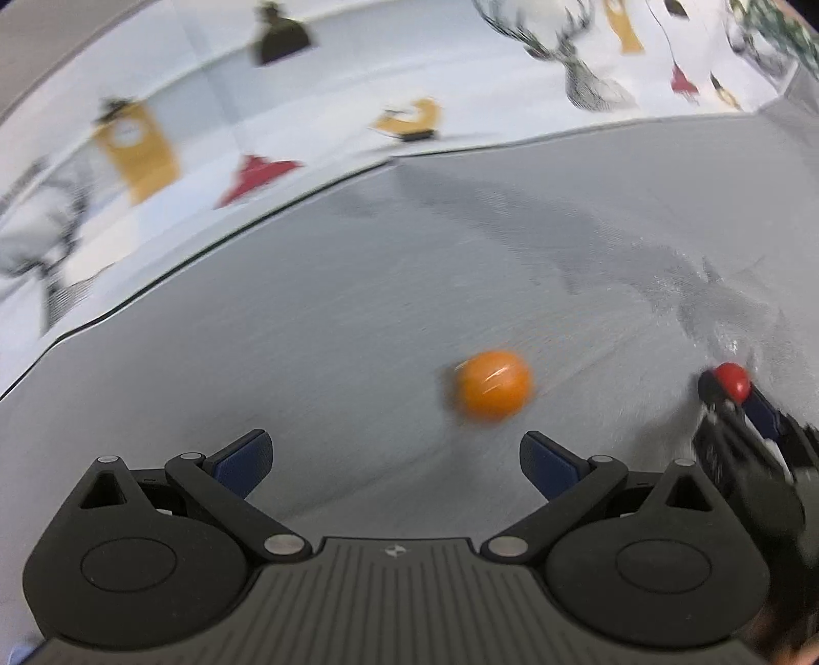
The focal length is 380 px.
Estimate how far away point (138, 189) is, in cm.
28.4
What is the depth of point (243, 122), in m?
0.291
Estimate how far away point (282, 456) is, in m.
0.191
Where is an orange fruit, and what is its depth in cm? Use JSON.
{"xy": [494, 385], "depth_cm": 18.5}
